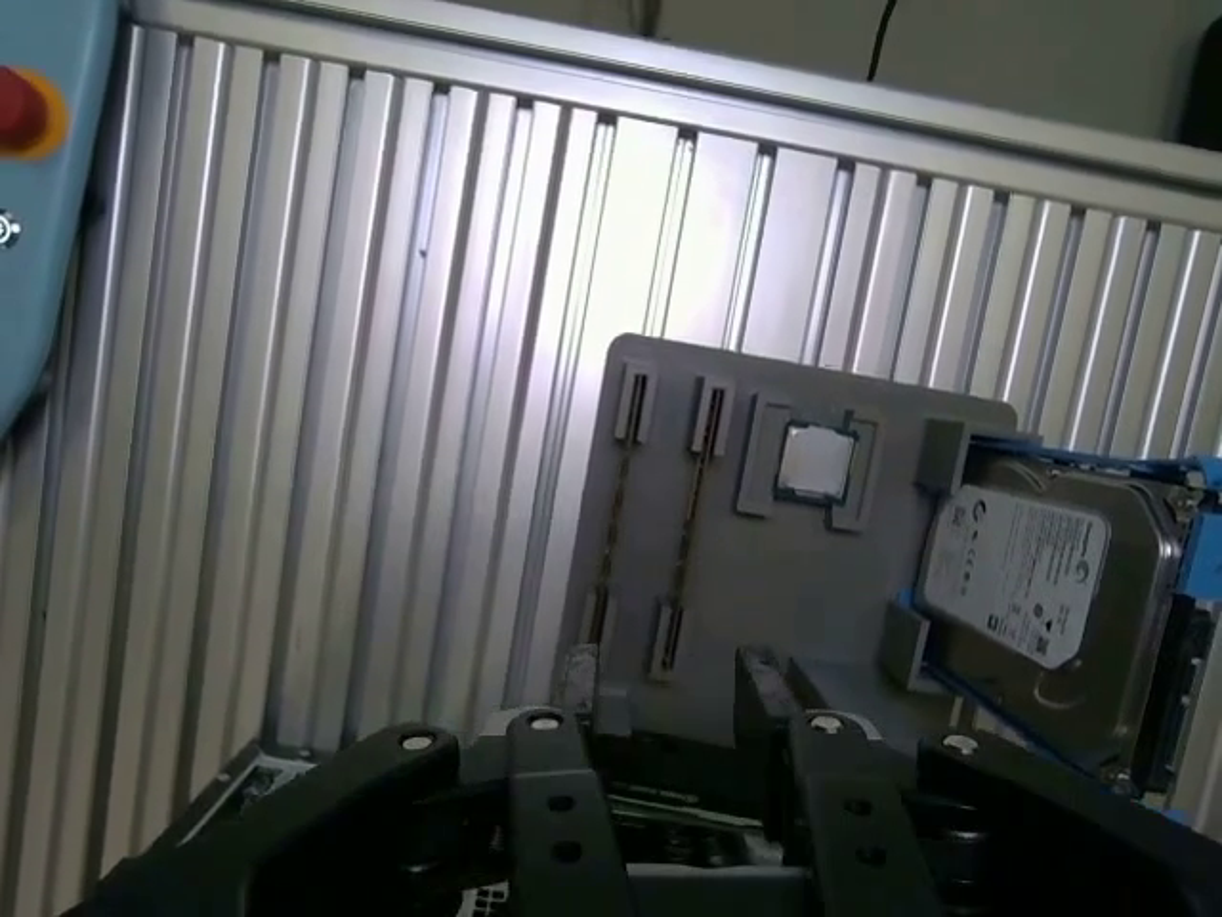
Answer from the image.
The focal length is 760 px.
- how wide the small square silver chip at pixel [820, 461] is in cm? No need to be exact.
= 3
- Measure the hard drive at pixel [1032, 575] to the small square silver chip at pixel [820, 461], straight line. (in cm) No need to be exact.
= 10
- Is it the hard drive at pixel [1032, 575] or the small square silver chip at pixel [820, 461] that's farther from the camera?
= small square silver chip
